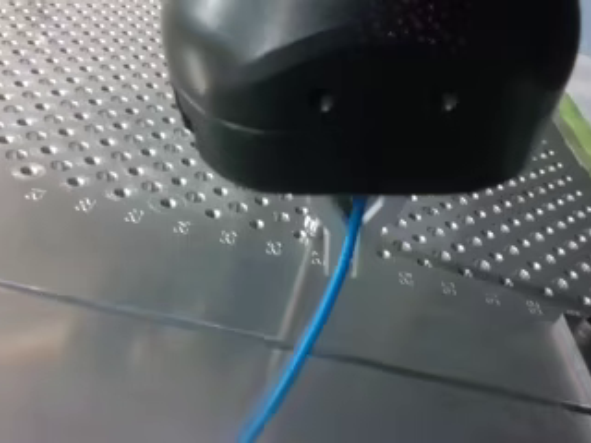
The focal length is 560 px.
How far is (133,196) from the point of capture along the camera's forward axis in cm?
24.8

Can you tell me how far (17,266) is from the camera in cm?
19.8

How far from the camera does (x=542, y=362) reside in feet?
0.724

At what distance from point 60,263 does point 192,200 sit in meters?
0.073

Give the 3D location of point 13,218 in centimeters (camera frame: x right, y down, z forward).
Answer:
(-10.8, -0.1, 21.8)

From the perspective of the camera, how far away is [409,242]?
10.66 inches

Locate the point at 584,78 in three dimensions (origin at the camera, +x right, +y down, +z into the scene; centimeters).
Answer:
(34.4, -17.0, 66.8)

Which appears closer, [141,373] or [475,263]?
[141,373]

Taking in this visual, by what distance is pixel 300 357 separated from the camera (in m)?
0.188

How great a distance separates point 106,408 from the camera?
16.0cm

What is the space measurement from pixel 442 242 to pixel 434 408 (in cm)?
10.8

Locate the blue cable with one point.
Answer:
(316,323)

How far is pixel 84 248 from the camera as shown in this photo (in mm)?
214

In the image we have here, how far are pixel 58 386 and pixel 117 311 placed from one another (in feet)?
0.115

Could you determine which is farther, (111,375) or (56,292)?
(56,292)

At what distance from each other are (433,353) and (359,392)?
0.131 ft

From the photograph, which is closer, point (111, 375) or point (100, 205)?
point (111, 375)

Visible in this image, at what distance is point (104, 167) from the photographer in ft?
0.861
